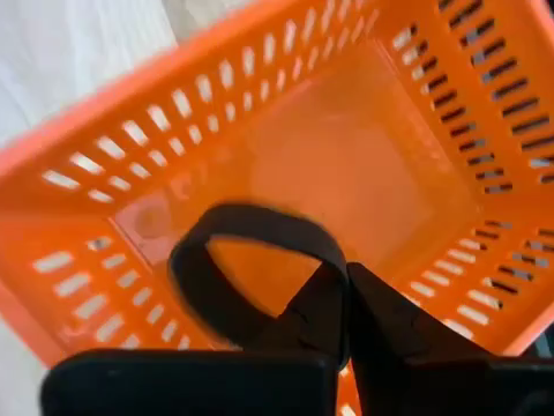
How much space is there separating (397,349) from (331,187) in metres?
0.118

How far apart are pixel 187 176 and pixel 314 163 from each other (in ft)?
0.186

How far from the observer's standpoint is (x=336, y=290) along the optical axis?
8.5 centimetres

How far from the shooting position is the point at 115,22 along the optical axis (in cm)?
16.3

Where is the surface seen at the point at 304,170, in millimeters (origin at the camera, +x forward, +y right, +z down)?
(171, 13, -17)

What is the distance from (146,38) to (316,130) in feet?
0.275

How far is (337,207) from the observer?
17.4 centimetres

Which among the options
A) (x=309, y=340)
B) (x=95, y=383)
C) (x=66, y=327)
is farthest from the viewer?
(x=66, y=327)

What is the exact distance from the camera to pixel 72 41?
6.26 inches

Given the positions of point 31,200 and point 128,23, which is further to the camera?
point 128,23

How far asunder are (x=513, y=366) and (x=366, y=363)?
4.9 cm

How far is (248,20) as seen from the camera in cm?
9.6

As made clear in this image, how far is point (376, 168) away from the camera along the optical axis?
0.588 feet

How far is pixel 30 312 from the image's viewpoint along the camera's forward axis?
8.3cm

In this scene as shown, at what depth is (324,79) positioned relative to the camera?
174 mm

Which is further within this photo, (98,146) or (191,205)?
(191,205)

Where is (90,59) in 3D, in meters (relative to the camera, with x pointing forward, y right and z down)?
(0.160, -0.077, -0.061)
